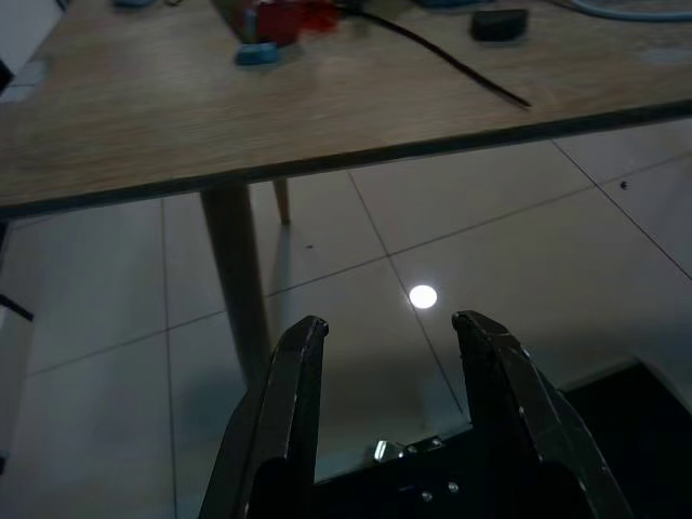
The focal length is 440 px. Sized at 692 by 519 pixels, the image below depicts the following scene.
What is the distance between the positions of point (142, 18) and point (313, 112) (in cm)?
24.1

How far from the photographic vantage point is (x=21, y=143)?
28.7 centimetres

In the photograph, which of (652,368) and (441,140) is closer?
(441,140)

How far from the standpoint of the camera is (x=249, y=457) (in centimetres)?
6.6

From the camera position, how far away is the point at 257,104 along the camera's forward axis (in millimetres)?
278

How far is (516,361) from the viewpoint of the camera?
8.3 centimetres

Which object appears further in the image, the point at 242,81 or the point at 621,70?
the point at 242,81

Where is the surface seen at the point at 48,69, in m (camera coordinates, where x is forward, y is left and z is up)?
(0.355, 0.241, 0.151)

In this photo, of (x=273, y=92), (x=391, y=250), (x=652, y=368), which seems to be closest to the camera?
(x=273, y=92)

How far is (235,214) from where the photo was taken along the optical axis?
387 millimetres

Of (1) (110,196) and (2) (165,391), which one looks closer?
(1) (110,196)

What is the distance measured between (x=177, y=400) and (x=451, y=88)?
853mm

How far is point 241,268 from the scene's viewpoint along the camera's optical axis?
436 millimetres

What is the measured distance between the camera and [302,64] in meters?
0.30

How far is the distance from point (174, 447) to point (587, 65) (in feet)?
2.93

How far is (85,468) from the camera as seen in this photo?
84.5 centimetres

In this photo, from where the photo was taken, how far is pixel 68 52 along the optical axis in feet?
1.21

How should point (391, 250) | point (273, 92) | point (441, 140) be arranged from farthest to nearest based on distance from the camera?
point (391, 250)
point (273, 92)
point (441, 140)

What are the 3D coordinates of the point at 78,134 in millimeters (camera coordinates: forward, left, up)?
(285, 175, 80)

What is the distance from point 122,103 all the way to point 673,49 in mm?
350

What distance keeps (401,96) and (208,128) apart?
0.12 m

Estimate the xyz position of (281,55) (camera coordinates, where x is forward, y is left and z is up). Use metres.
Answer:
(0.313, 0.048, 0.144)

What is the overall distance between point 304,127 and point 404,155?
2.46 inches
